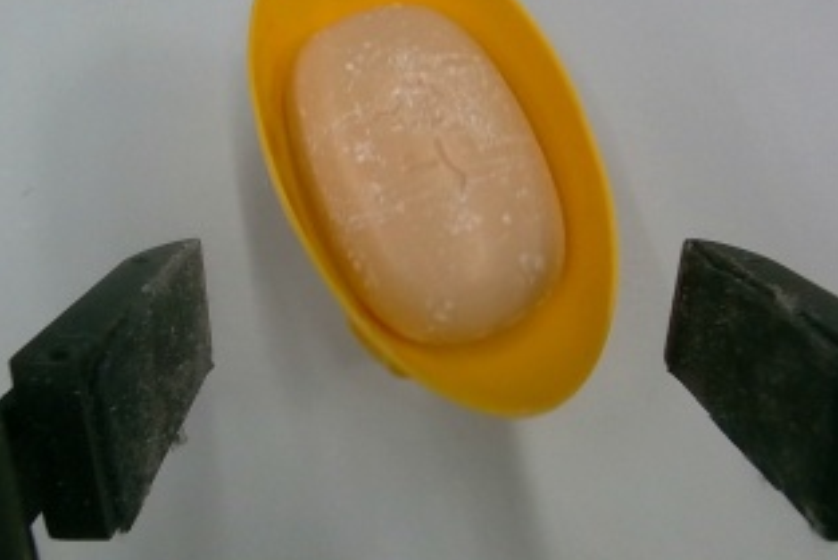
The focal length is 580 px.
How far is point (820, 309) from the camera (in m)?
0.071
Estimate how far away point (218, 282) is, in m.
0.174
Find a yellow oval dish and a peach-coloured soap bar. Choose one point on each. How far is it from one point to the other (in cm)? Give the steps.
Yellow oval dish: at (574, 188), depth: about 14.5 cm
Peach-coloured soap bar: at (427, 172), depth: about 13.2 cm
Gap in the image plane: about 3.7 cm
Depth gap = 14.5 - 13.2 = 1.3 cm
Total distance = sqrt(gap in the image plane^2 + depth gap^2) = sqrt(3.7^2 + 1.3^2) = 3.9 cm
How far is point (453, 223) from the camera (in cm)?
12.9
